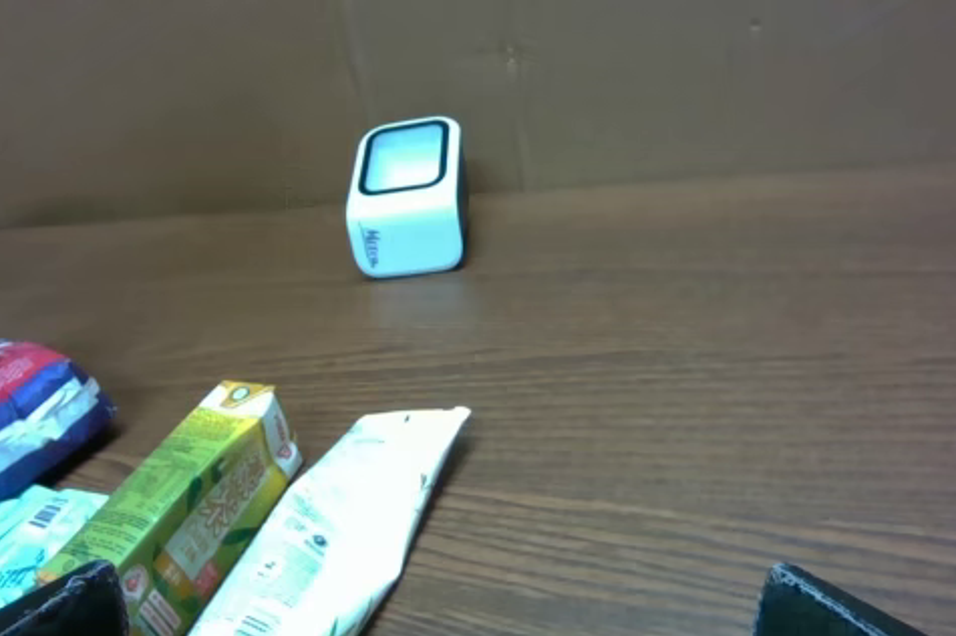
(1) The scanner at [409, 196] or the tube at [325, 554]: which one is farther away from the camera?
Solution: The scanner
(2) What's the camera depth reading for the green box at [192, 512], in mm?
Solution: Around 297 mm
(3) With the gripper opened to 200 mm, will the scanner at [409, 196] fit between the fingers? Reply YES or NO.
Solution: YES
